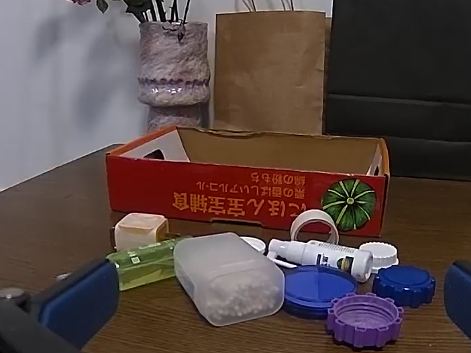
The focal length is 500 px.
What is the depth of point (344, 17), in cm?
78.9
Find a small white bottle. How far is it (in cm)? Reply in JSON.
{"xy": [326, 256], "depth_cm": 43.3}
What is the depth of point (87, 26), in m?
0.982
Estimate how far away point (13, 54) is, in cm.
102.6
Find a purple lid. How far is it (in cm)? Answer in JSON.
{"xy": [364, 321], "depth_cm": 32.5}
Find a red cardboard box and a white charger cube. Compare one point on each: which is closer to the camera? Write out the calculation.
Red cardboard box: at (245, 192), depth ≈ 54.7 cm
White charger cube: at (139, 229), depth ≈ 45.2 cm
Comparison: 45.2 < 54.7
Answer: white charger cube
